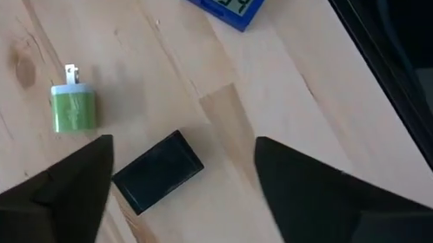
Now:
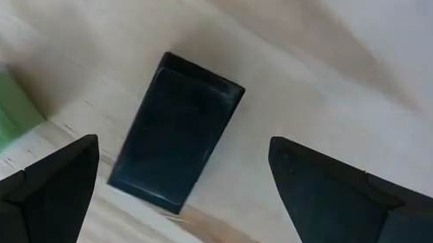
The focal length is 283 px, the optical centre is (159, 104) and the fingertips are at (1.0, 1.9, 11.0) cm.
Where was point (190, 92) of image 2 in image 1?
[178, 154]
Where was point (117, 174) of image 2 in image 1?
[121, 176]
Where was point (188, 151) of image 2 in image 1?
[161, 183]
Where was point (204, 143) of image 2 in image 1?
[171, 183]
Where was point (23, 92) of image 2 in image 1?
[95, 108]
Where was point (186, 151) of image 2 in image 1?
[161, 182]
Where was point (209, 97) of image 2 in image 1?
[186, 162]
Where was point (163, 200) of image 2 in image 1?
[135, 203]
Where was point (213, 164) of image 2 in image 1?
[167, 200]
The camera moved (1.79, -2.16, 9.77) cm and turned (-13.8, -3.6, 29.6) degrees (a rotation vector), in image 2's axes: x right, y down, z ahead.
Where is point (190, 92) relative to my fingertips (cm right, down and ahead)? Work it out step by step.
Same point in image 1: (178, 154)
Lens distortion: small
Without the rotation = (178, 154) rotated by (13.8, 3.6, -29.6) degrees = (200, 68)
Parallax in y = 68 - 92 = -24 px
Pixels from centre = 68 - 104 = -36 px
Depth = (focal length * move down - pixels from centre * move ahead) / parallax = (283 * (-2.16) - (-36) * 9.77) / (-24) = (-611.28 - (-351.72)) / (-24) = -259.56 / (-24) = 10.8 cm
Right of the camera = (x - centre x) * depth / focal length = (190 - 159) * 10.8 / 283 = 1.2 cm
Down from the camera = (y - centre y) * depth / focal length = (92 - 104) * 10.8 / 283 = -0.5 cm
Offset = (right, down, depth) - fingertips = (1.2, -0.5, 10.8) - (1.0, 1.9, 11.0) = (0.2, -2.4, -0.2) cm
Between the fingers? no
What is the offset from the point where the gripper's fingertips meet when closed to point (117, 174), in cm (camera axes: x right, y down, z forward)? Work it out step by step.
Same point in image 1: (121, 176)
Lens distortion: small
Without the rotation = (121, 176) rotated by (13.8, 3.6, -29.6) degrees = (161, 114)
Parallax in y = 114 - 174 = -60 px
Pixels from centre = 114 - 104 = 10 px
Depth = (focal length * move down - pixels from centre * move ahead) / parallax = (283 * (-2.16) - 10 * 9.77) / (-60) = (-611.28 - 97.7) / (-60) = -708.98 / (-60) = 11.8 cm
Right of the camera = (x - centre x) * depth / focal length = (117 - 159) * 11.8 / 283 = -1.8 cm
Down from the camera = (y - centre y) * depth / focal length = (174 - 104) * 11.8 / 283 = 2.9 cm
Offset = (right, down, depth) - fingertips = (-1.8, 2.9, 11.8) - (1.0, 1.9, 11.0) = (-2.8, 1.0, 0.8) cm
Between the fingers? maybe
